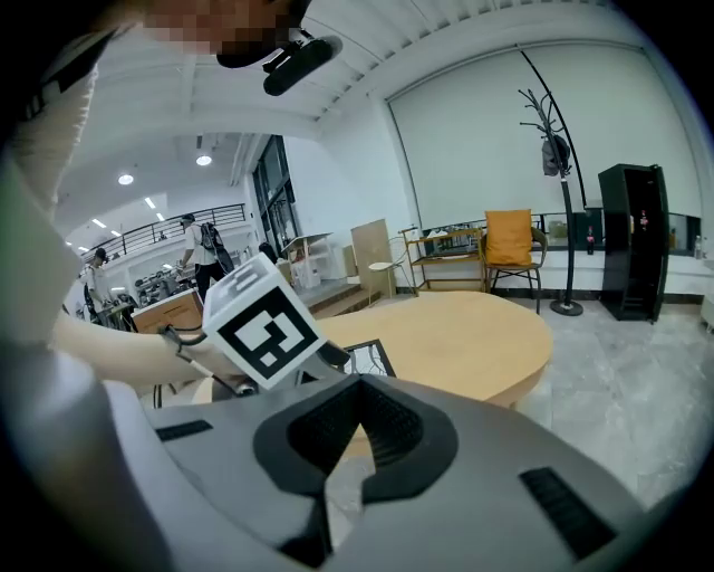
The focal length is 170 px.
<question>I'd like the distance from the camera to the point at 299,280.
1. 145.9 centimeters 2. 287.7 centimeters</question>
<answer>2</answer>
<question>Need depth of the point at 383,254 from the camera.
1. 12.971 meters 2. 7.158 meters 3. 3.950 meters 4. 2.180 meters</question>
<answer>4</answer>
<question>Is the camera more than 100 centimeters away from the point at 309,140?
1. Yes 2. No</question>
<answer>1</answer>
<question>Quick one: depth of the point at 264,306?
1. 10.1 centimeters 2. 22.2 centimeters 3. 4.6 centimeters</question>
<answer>1</answer>
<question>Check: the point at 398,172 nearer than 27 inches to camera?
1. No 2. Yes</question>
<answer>1</answer>
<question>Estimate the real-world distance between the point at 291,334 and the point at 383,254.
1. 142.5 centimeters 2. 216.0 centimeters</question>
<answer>2</answer>
